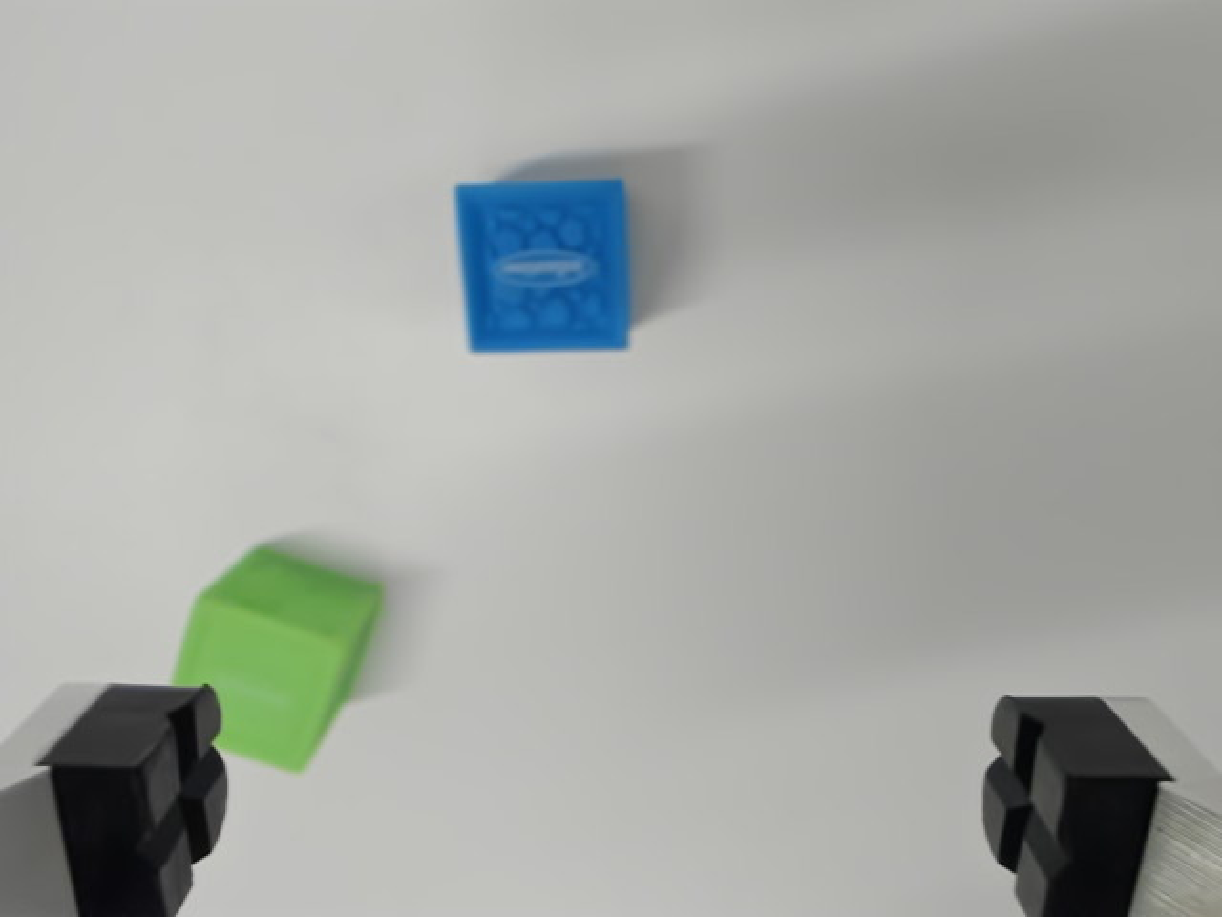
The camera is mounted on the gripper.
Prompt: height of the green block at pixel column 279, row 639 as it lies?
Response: 52 millimeters.

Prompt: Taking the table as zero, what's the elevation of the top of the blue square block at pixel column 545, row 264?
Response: 49 millimeters.

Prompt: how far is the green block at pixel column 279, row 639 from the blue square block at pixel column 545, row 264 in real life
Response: 163 millimeters.

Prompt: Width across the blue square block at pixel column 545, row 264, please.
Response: 54 millimeters.

